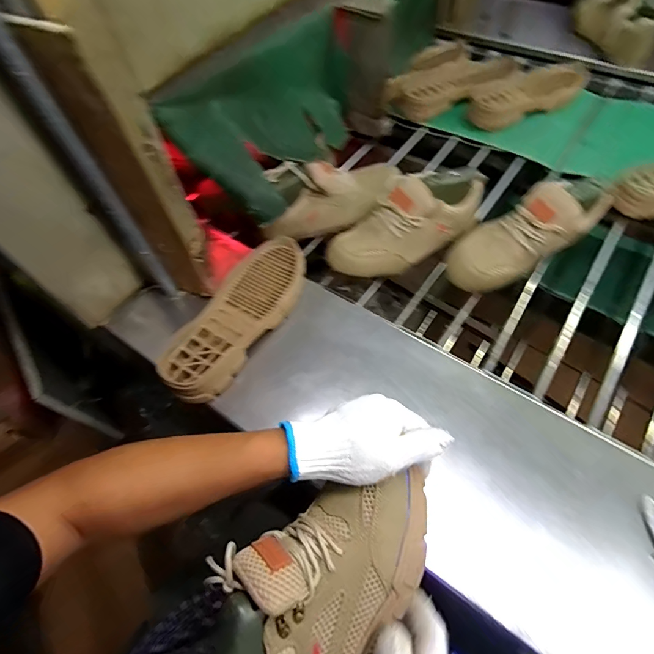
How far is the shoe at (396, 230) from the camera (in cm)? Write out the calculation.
Edges: (354, 277), (473, 169)
Physical size across the line of sight ≈ 25.2 cm
Apparent size = sqrt((473 - 354)^2 + (277 - 169)^2) = 161 px
Focal length ≈ 400 px
Distance from the camera = focal length * physical size / apparent size = 400 * 25.2 / 161 = 62.6 cm
